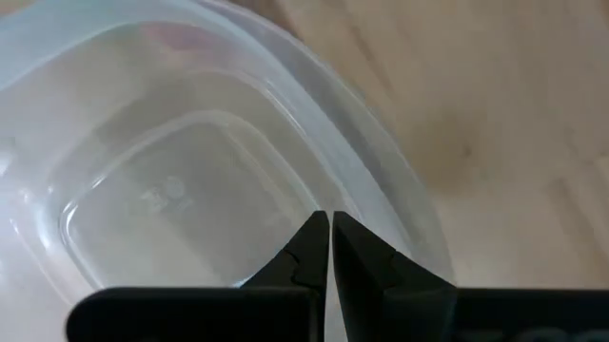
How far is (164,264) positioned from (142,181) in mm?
41

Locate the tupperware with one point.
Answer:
(190,180)

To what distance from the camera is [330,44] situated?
115 millimetres

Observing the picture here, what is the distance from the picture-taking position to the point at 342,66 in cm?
11.6

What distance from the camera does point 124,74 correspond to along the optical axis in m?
0.12

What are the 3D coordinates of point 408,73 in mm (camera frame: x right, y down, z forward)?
(38, -38, 116)

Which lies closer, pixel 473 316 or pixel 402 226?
pixel 473 316

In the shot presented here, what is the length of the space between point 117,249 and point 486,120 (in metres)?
0.17

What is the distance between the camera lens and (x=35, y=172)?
0.14m

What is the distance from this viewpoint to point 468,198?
0.13 metres

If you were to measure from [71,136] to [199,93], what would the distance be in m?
0.06

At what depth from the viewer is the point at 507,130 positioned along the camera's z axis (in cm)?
12.0

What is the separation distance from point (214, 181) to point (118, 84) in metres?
0.05

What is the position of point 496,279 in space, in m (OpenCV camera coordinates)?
(0.086, 0.048, 0.138)

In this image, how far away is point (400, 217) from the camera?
5.20 inches

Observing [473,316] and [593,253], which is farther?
[593,253]

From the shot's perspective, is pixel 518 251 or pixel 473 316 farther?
pixel 518 251

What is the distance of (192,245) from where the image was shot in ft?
0.46
